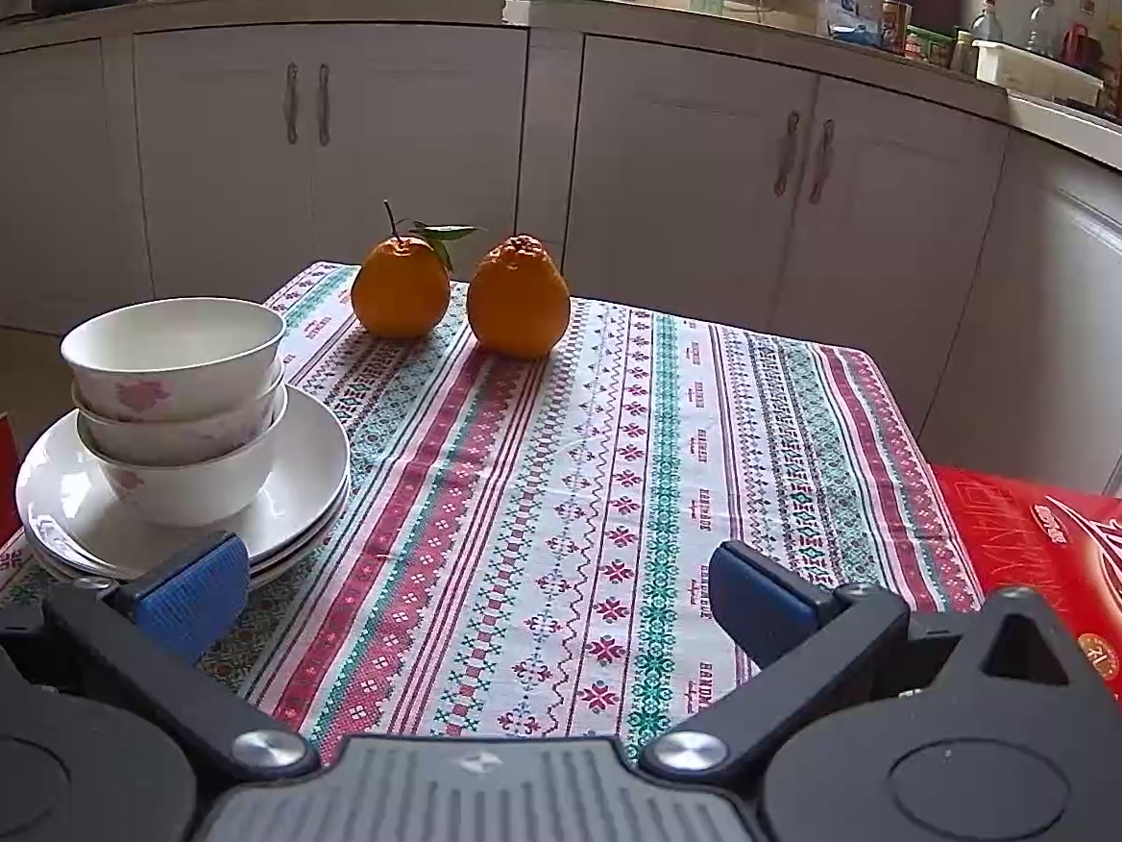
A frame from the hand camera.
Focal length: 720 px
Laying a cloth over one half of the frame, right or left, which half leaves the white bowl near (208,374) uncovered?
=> Right.
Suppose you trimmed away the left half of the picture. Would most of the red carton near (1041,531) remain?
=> Yes.
